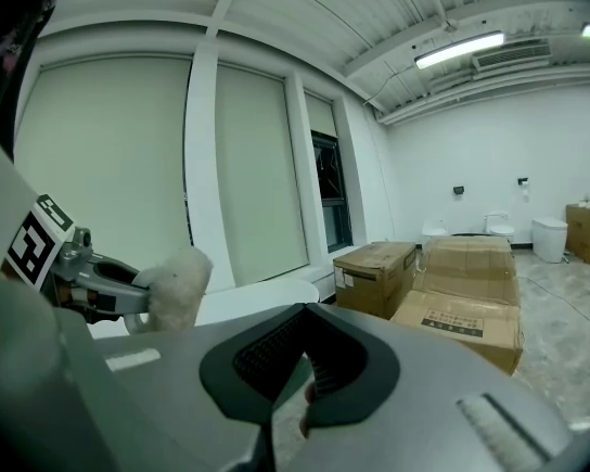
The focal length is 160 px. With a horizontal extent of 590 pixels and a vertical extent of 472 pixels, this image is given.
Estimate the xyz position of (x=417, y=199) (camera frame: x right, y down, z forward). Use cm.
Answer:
(204.6, -60.4, 230.0)

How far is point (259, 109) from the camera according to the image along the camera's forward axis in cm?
126.5

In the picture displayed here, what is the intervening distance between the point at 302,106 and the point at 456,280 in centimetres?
181.0

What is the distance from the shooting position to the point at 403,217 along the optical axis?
254.3 cm

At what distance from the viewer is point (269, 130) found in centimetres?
133.3

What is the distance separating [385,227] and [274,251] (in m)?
1.663

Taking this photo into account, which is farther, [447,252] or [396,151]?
[396,151]

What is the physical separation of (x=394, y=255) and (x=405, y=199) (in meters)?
1.947

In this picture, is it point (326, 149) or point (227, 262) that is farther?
point (326, 149)

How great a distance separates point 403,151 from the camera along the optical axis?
228.8 centimetres

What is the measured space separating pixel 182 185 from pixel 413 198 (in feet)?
10.192

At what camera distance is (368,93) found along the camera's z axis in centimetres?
177.2

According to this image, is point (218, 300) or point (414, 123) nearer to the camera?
point (218, 300)

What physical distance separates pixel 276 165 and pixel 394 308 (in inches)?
59.38

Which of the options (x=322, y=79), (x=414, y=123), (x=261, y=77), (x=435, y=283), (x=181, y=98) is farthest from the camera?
(x=414, y=123)

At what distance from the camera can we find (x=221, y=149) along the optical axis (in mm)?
1116

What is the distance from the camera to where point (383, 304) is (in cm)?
95.1

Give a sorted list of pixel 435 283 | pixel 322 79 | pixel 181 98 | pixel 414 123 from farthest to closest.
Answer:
pixel 414 123 → pixel 322 79 → pixel 181 98 → pixel 435 283

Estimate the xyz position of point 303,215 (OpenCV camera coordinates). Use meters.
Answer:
(0.075, -0.194, 1.533)

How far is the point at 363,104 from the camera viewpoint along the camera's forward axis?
1.934 metres

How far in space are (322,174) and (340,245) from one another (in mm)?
943

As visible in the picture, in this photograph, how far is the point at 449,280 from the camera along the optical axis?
2.028 feet

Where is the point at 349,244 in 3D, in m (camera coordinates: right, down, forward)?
(0.713, 0.118, 2.072)
